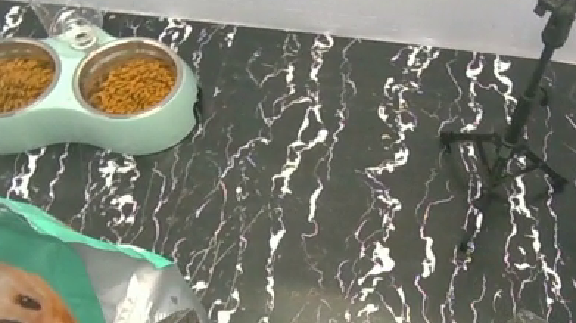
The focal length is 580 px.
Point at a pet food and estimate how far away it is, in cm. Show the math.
Position in the image: (142, 81)
Endpoints: (94, 107), (172, 68)
Size in pixels = sqrt((172 - 94)^2 + (107 - 68)^2) = 87 px
Physical size: about 10.9 cm
Distance from the camera = focal length * physical size / size in pixels = 580 * 10.9 / 87 = 72.7 cm
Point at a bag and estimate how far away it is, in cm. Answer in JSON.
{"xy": [0, 298], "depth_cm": 33.4}
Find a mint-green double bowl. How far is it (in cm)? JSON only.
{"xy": [59, 117], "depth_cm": 70.0}
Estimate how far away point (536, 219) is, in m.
0.701
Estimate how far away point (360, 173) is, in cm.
72.4
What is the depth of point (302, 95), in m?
0.781
